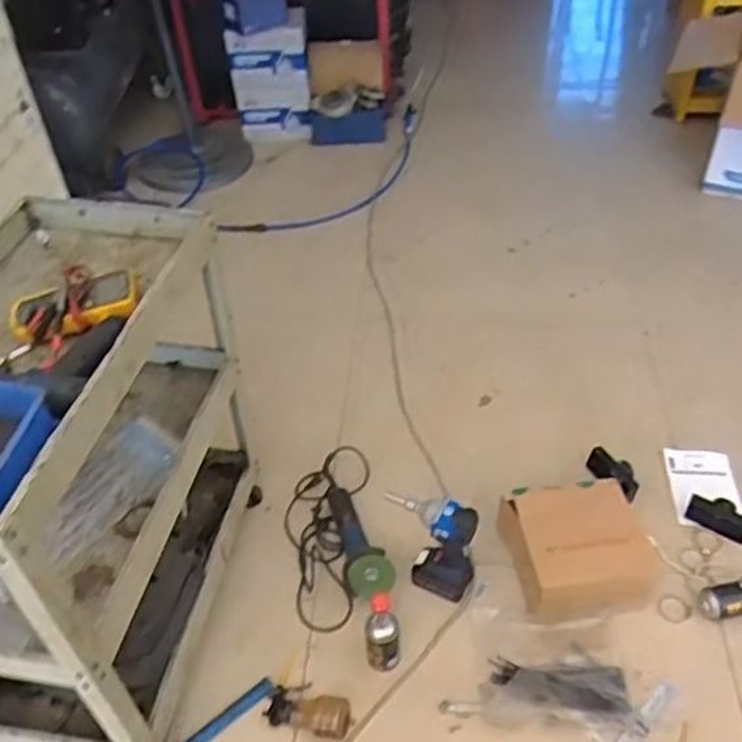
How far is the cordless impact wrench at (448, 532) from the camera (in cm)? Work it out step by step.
Opposite edges: (450, 498), (450, 602)
Real size across the line of sight: about 20.2 cm
Size in pixels = 602 - 498 = 104 px
Focal length: about 770 px
Depth = focal length * real size / size in pixels = 770 * 20.2 / 104 = 149.6 cm
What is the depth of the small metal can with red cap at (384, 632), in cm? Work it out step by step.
Opposite edges: (382, 592), (382, 671)
Real size across the line of sight: about 14.4 cm
Size in pixels = 671 - 592 = 79 px
Depth = focal length * real size / size in pixels = 770 * 14.4 / 79 = 140.4 cm
